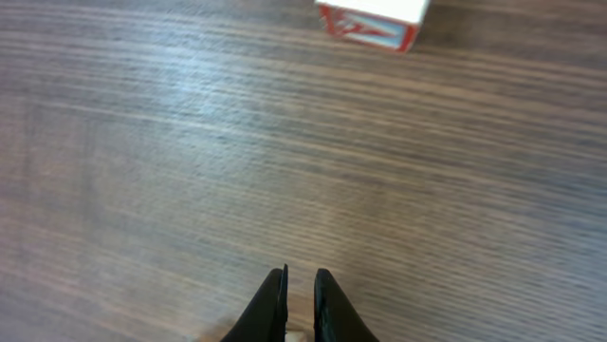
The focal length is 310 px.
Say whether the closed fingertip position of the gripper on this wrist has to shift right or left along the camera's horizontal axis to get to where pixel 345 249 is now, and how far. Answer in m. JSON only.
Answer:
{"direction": "right", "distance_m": 0.018}

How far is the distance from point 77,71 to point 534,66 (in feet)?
0.61

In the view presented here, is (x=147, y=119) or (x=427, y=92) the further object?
(x=147, y=119)

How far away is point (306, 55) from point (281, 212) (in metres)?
0.06

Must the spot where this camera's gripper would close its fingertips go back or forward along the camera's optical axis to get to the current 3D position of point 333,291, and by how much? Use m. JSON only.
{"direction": "back", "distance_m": 0.019}

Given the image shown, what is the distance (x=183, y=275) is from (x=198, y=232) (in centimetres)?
2.2

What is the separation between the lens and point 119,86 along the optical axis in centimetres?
13.6

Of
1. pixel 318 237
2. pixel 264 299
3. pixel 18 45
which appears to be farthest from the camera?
pixel 18 45

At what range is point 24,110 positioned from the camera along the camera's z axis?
0.15 meters

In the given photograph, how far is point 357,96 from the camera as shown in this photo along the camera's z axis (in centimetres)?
11.5

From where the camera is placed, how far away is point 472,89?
10.6cm

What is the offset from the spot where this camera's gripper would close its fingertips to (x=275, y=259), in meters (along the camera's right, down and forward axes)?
(-0.010, 0.002, 0.034)

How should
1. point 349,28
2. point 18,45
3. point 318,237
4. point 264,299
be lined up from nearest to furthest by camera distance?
point 264,299, point 349,28, point 318,237, point 18,45

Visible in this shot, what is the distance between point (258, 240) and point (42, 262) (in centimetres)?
12.0

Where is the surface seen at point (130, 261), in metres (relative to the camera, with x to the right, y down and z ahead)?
(-0.081, 0.043, 0.145)

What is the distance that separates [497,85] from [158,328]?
17.5 cm

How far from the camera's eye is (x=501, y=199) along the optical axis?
108 mm

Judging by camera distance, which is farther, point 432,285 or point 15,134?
point 15,134

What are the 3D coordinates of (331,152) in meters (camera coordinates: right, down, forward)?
(0.012, -0.007, 0.119)

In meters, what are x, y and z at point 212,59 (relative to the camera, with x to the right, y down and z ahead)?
(-0.036, -0.045, 0.126)

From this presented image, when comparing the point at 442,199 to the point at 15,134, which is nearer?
the point at 442,199

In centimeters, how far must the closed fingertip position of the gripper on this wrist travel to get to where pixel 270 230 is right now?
3.7

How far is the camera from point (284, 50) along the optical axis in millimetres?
119

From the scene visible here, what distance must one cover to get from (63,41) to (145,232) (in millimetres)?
96

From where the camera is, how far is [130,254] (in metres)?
0.14

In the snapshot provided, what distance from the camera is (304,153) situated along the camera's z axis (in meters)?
0.12

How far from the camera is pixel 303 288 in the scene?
0.417 ft
